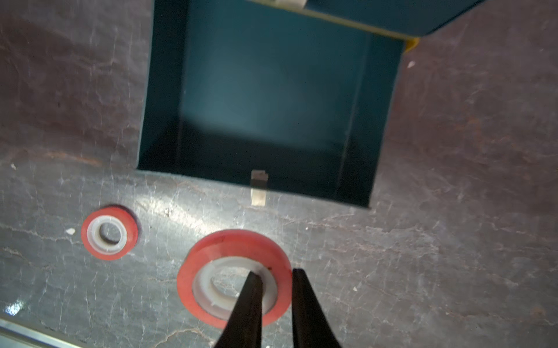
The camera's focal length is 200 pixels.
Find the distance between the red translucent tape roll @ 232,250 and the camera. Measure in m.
Approx. 0.080m.
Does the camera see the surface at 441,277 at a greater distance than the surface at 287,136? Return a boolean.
True
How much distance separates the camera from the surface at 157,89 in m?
Approx. 0.151m.
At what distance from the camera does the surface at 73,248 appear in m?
Approx. 0.211m.
